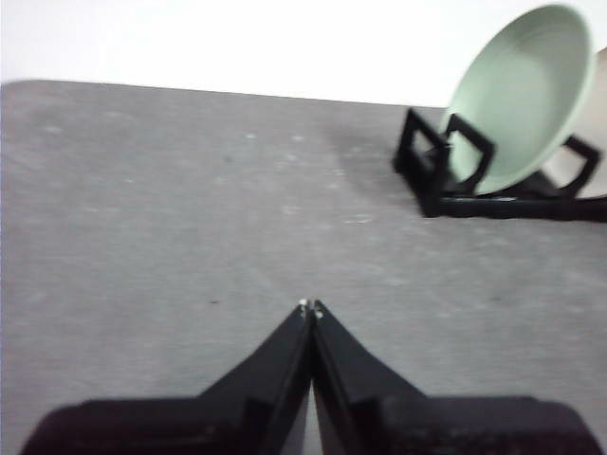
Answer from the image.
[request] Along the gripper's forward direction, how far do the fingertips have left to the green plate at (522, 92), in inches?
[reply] 14.4 in
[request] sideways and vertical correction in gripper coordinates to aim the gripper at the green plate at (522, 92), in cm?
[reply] 22.4 cm right, 4.6 cm up
